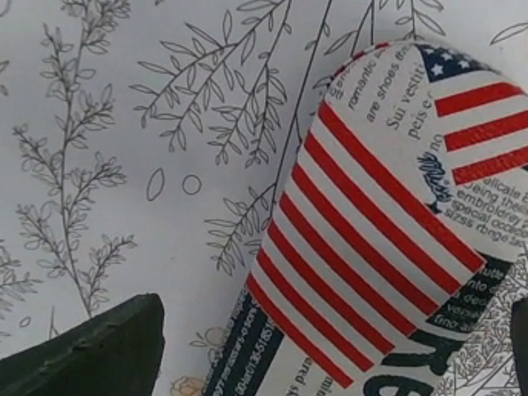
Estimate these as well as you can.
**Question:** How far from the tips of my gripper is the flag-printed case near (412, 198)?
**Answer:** 3.5 cm

